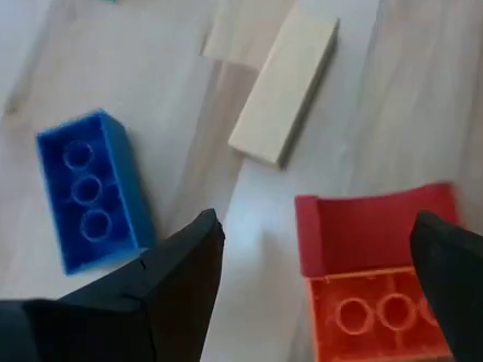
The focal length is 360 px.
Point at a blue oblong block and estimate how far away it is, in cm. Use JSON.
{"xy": [103, 224], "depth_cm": 14.7}
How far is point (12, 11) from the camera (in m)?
0.20
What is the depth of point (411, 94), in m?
0.17
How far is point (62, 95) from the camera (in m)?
0.18
